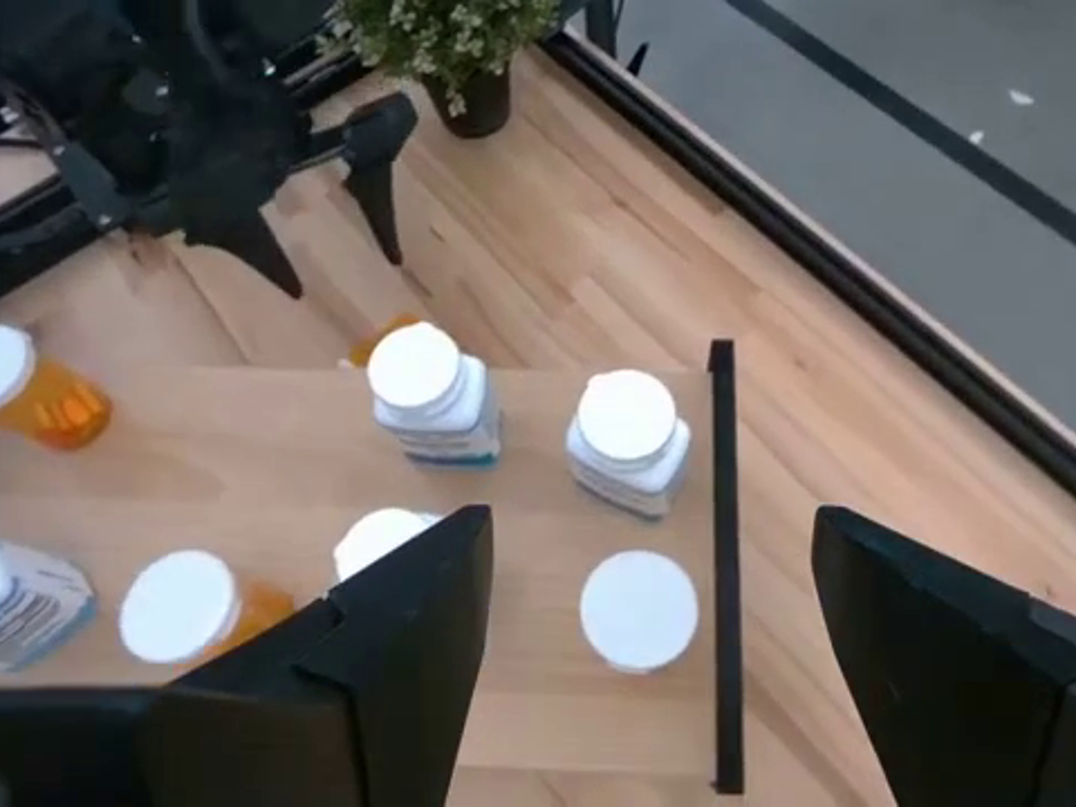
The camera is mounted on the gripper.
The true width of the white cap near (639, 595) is 45 mm.
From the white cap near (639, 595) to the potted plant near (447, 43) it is 432 mm.
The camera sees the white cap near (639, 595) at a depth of 281 mm.
